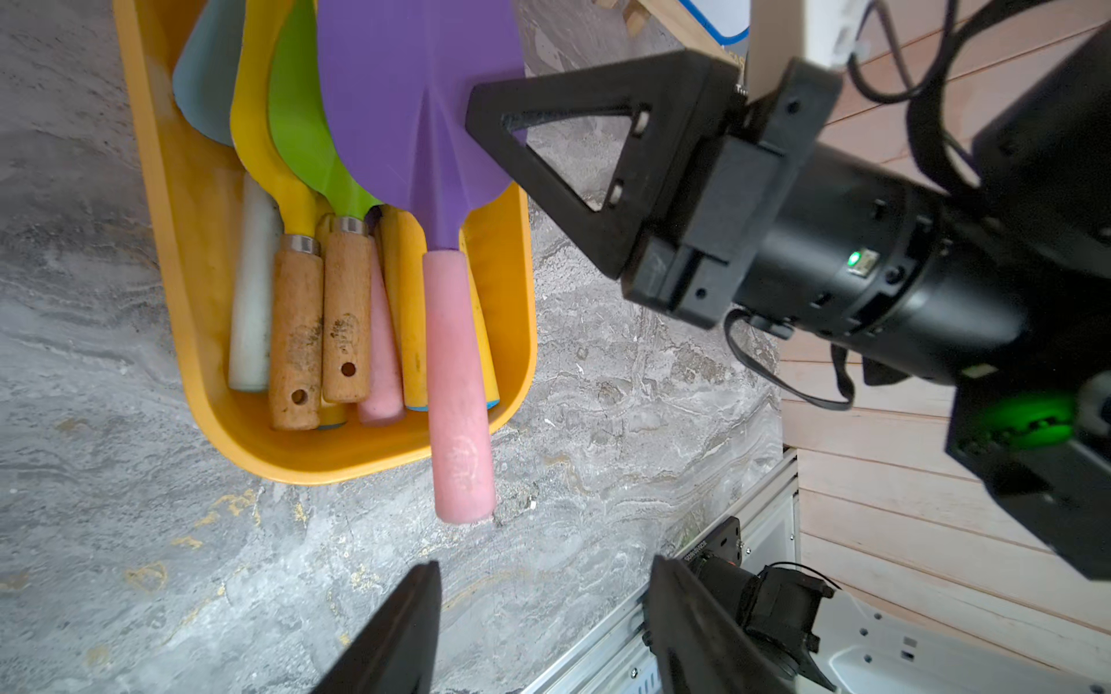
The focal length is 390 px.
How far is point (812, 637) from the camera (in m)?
0.346
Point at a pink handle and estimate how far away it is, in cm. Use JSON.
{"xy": [457, 385], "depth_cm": 14.8}
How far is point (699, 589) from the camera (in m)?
0.080
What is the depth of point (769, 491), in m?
0.597
